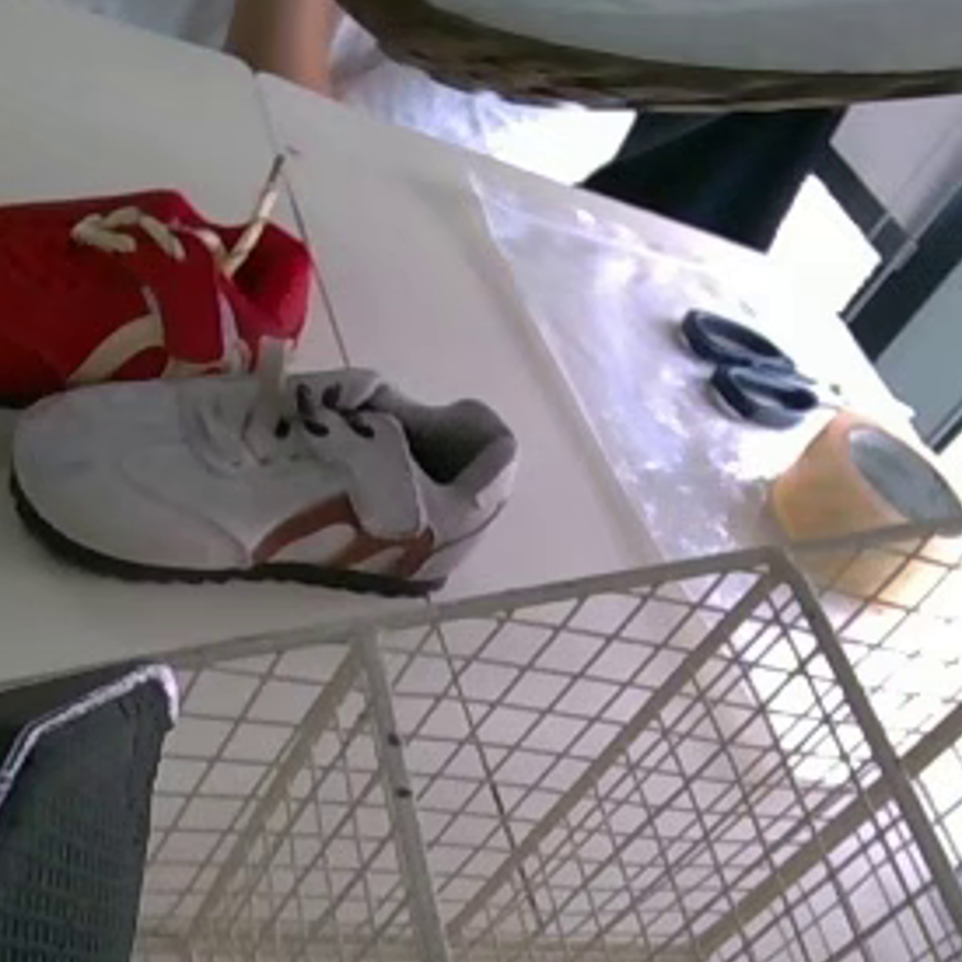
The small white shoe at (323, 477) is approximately 3 in in width.
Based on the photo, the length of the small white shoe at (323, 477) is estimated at 6 in.
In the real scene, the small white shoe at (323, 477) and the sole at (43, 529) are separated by 3 in, point to point.
